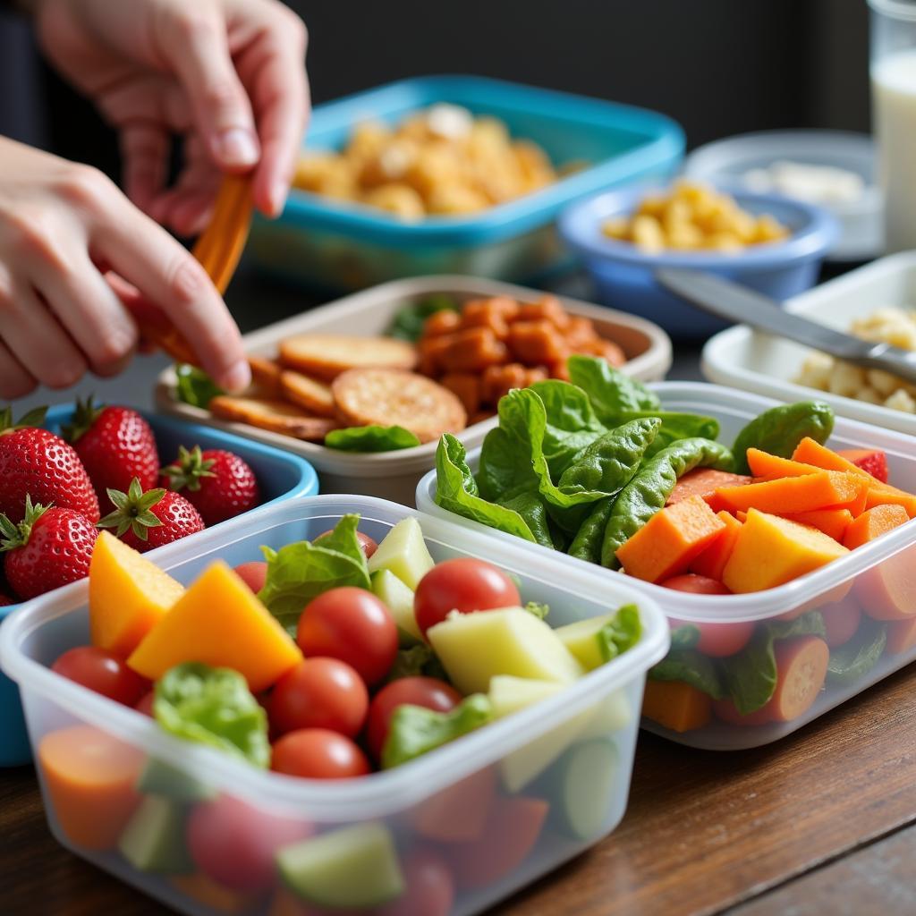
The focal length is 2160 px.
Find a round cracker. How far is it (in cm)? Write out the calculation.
Pixel: (343, 354)
Opposite edges: (281, 354), (415, 354)
Span in pixels = 415 - 281 = 134 px
Actual span ~ 5.1 cm
Distance = focal length * actual span / span in pixels = 2160 * 5.1 / 134 = 82.2 cm
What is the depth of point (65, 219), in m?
0.720
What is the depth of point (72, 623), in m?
0.608
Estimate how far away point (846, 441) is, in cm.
71.9
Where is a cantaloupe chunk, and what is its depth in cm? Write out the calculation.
Pixel: (219, 632)
Opposite edges: (151, 631), (298, 647)
Span in pixels = sqrt((298 - 151)**2 + (647 - 631)**2) = 148 px
Actual span ~ 3.9 cm
Distance = focal length * actual span / span in pixels = 2160 * 3.9 / 148 = 56.9 cm
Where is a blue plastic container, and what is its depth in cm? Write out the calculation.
Pixel: (471, 237)
Opposite edges: (249, 249), (677, 127)
Span in pixels = sqrt((677 - 249)**2 + (249 - 127)**2) = 445 px
Actual span ~ 20.6 cm
Distance = focal length * actual span / span in pixels = 2160 * 20.6 / 445 = 100.0 cm
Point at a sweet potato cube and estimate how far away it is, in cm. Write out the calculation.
Pixel: (776, 552)
Opposite edges: (725, 564), (833, 538)
Span in pixels = sqrt((833 - 725)**2 + (564 - 538)**2) = 111 px
Actual span ~ 3.2 cm
Distance = focal length * actual span / span in pixels = 2160 * 3.2 / 111 = 62.3 cm
